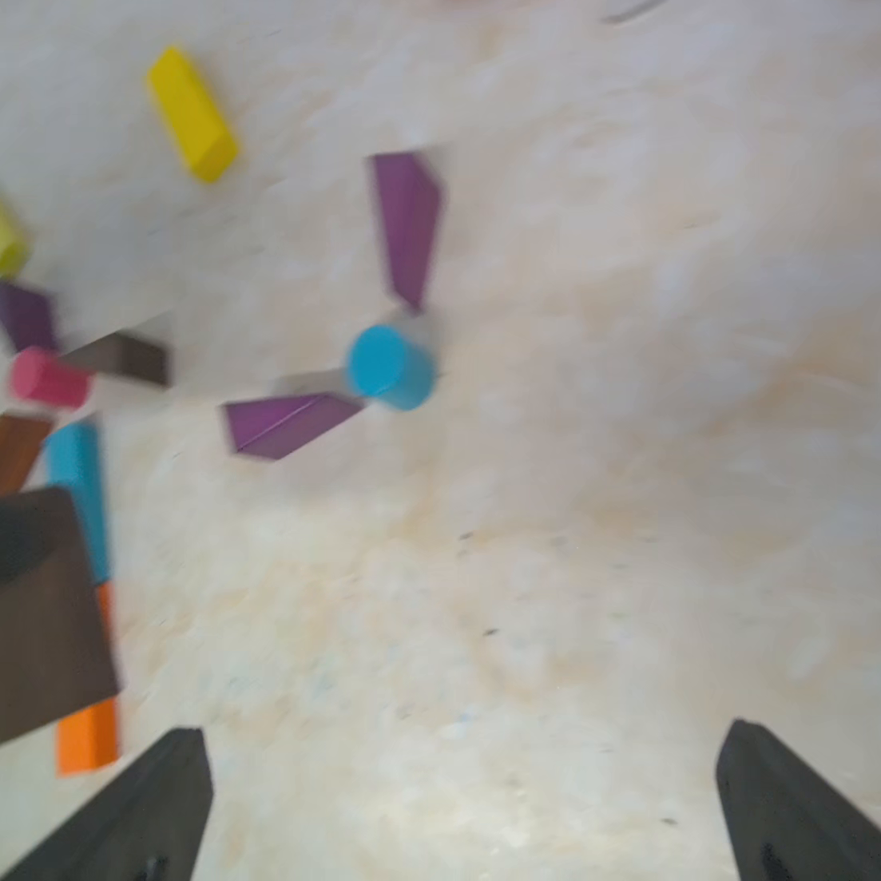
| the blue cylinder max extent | 1.5in |
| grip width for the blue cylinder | 1.0in |
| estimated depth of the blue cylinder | 8.4in |
